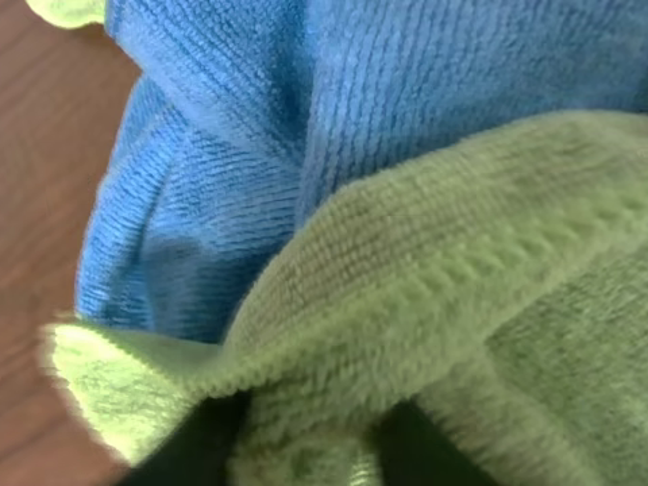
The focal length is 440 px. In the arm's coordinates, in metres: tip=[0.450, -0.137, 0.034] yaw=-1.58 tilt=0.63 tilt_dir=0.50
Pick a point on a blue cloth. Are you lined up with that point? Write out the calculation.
Blue cloth: pixel (257, 100)
Where the gripper would land, going straight down: (347, 369)
Error right in the picture ≈ -0.013 m
Error up in the picture ≈ 0.071 m
Picture right, in the arm's axes = (cos(yaw), sin(yaw)) = (cos(-1.58), sin(-1.58)) = (-0.009, -1.000)
Picture up, in the arm's axes = (-sin(yaw), cos(yaw)) = (1.000, -0.009)
Move = error right × picture right + error up × picture up = -0.013 × (-0.009, -1.000) + 0.071 × (1.000, -0.009) = (0.071, 0.012) m
Target = tip + move = (0.450, -0.137) + (0.071, 0.012) = (0.521, -0.125) m
Length of the move = √(0.071² + 0.012²) = 0.072 m
Lined up (within 0.02 m)? 0.072 ≥ 0.02, so no
